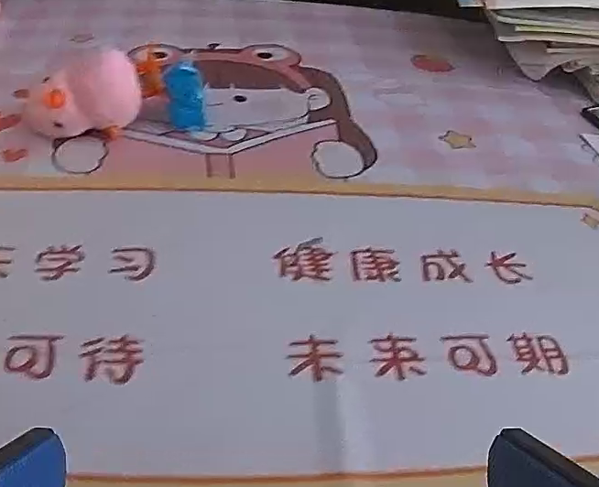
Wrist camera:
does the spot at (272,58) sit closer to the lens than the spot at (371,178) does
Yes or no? No
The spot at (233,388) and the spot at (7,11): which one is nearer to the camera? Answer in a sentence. The closer one is the spot at (233,388).
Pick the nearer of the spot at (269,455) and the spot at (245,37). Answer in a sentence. The spot at (269,455) is closest.
